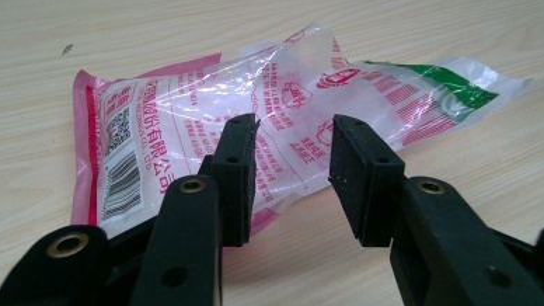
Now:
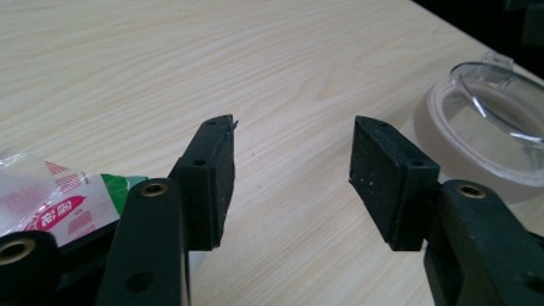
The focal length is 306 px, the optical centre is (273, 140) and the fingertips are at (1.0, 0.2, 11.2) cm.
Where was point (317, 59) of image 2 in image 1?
[510, 18]
